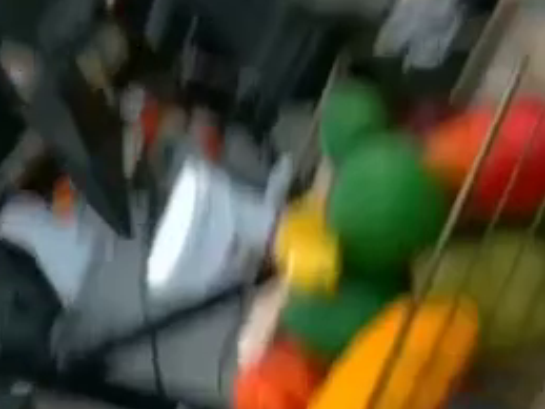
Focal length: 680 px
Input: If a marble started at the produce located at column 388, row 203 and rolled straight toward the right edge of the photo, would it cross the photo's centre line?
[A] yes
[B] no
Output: [B]
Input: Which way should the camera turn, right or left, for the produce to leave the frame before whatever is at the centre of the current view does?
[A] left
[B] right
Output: [A]
